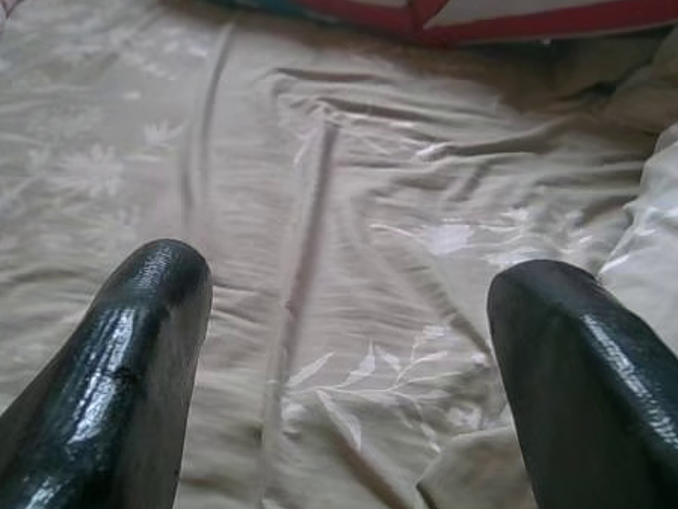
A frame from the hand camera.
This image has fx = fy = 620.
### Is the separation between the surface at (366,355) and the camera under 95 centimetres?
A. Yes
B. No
A

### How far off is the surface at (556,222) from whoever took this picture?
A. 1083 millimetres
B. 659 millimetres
B

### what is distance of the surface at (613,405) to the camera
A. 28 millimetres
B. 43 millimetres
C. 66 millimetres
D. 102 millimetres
C

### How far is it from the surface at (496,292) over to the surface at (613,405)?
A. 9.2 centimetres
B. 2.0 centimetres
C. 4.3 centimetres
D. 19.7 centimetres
C

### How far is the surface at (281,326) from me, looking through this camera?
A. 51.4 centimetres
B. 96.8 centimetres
A

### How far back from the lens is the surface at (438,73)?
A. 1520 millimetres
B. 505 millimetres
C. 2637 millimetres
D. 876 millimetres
D

